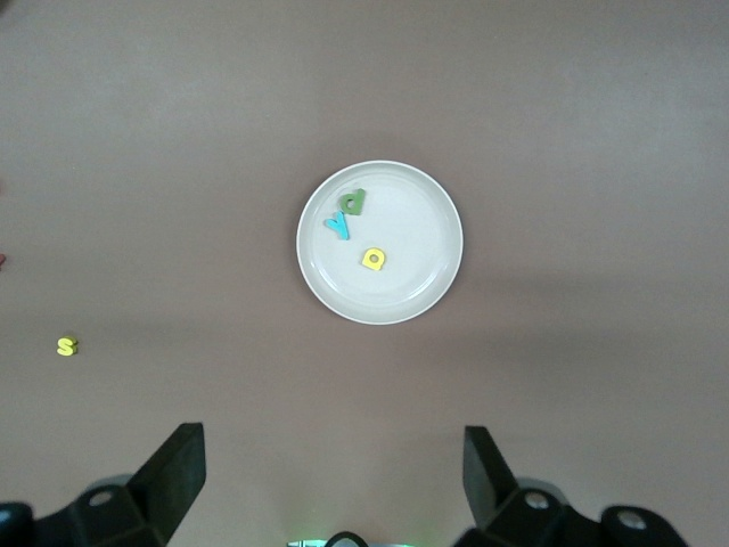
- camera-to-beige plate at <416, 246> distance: 54.7 cm
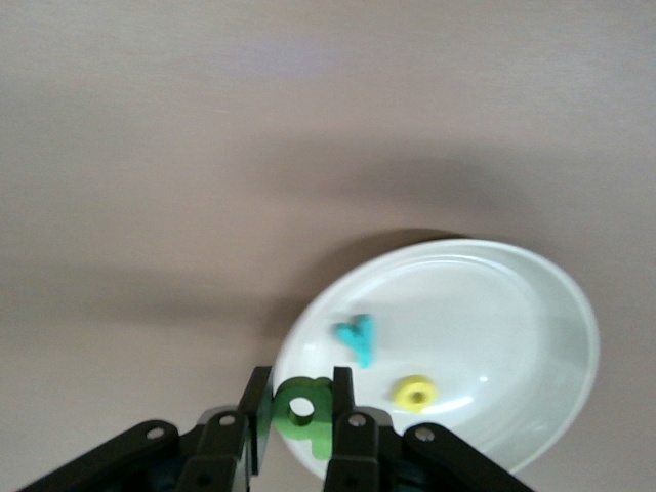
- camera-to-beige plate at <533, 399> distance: 27.2 cm
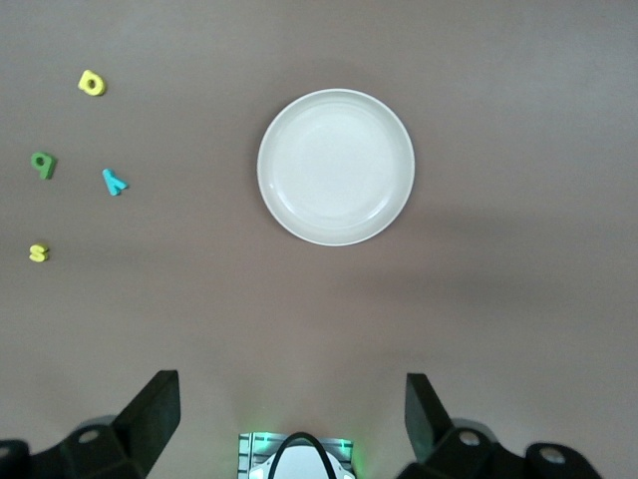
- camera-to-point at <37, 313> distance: 57.8 cm
